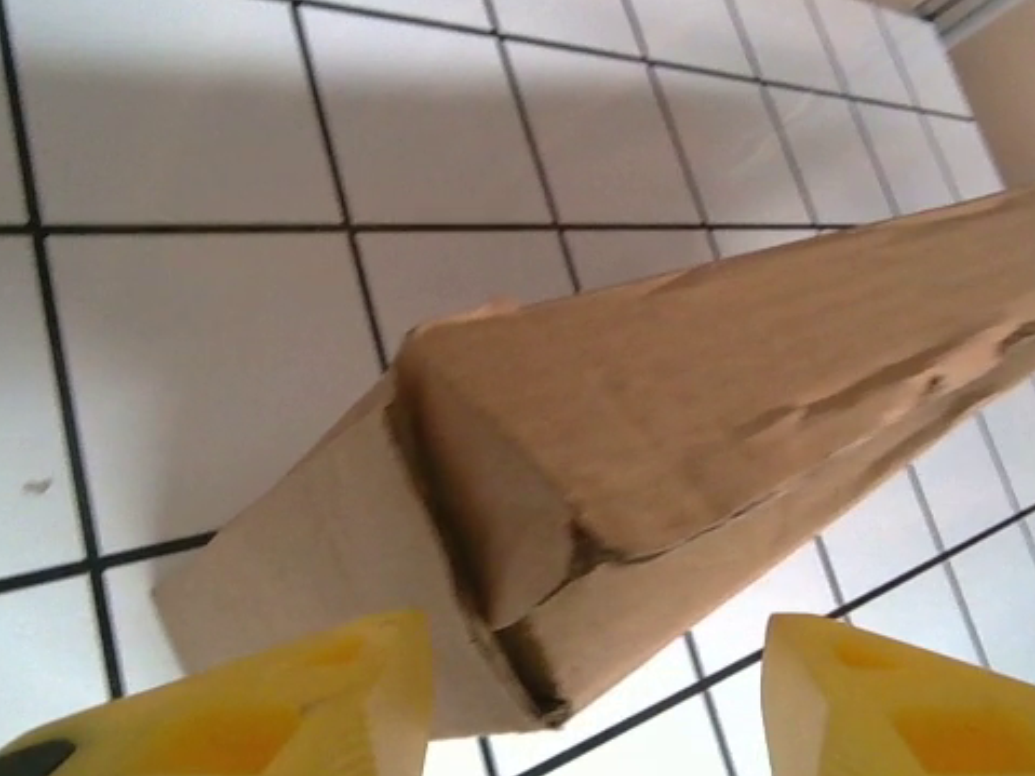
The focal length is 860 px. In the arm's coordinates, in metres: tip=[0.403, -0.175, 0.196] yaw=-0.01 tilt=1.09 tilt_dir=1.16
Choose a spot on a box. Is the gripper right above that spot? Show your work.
Box: at (571, 472)
Going straight down, the gripper lands at: (170, 737)
Offset right in the image ~ 0.002 m
Offset up in the image ~ 0.024 m
Image right, in the arm's axes = (cos(yaw), sin(yaw)) = (cos(-0.01), sin(-0.01)) = (1.000, -0.010)
Image up, in the arm's axes = (-sin(yaw), cos(yaw)) = (0.010, 1.000)
Move = offset right * image right + offset up * image up = 0.002 * (1.000, -0.010) + 0.024 * (0.010, 1.000) = (0.002, 0.024) m
Goal = tip + move = (0.403, -0.175) + (0.002, 0.024) = (0.405, -0.151) m
Distance to move = sqrt(0.002**2 + 0.024**2) = 0.024 m
Lined up (within 0.02 m)? 0.024 >= 0.02, so no
